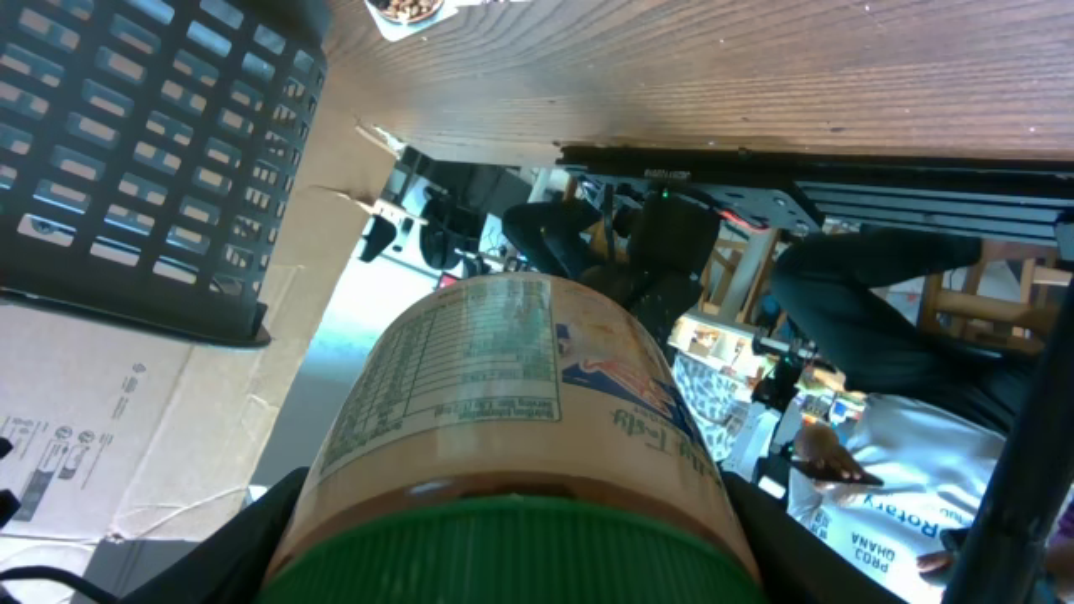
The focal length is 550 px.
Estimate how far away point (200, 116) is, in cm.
38.4
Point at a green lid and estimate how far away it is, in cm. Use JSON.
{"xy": [512, 547], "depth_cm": 5.7}
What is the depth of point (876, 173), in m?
0.320
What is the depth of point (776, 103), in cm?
30.4
